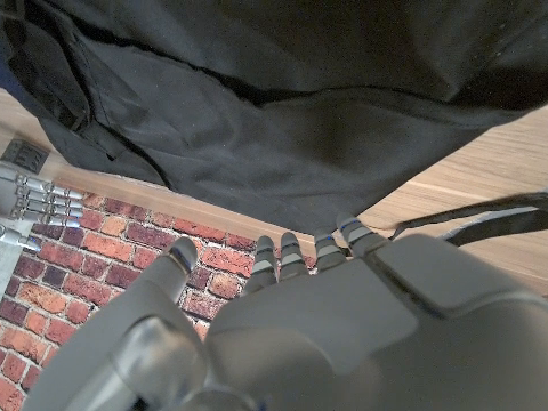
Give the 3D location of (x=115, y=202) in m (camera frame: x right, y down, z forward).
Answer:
(-0.569, -0.010, 0.867)

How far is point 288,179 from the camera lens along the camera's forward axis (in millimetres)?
309

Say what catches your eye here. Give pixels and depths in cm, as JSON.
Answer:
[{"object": "strap", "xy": [533, 216], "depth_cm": 25.1}, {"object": "apron", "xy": [328, 103], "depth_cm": 19.3}]

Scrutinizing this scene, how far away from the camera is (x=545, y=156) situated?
196 millimetres

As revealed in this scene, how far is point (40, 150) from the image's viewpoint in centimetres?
54.6

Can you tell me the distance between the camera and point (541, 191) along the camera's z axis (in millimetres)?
229

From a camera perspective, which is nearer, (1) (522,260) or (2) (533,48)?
(2) (533,48)

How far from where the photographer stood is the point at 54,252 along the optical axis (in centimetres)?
83.9

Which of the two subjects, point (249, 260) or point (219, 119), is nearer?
point (219, 119)

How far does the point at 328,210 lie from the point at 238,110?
0.579 ft

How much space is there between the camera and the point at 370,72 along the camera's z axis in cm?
16.5

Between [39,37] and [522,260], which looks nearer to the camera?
[39,37]

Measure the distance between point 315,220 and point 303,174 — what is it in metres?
0.118

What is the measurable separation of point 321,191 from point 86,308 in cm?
87.0

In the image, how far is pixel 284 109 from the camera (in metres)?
0.204

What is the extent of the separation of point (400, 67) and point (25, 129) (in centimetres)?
63.7

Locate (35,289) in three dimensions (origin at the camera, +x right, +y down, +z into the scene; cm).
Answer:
(-82.5, 26.6, 80.7)

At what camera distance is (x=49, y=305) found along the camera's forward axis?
0.783 m
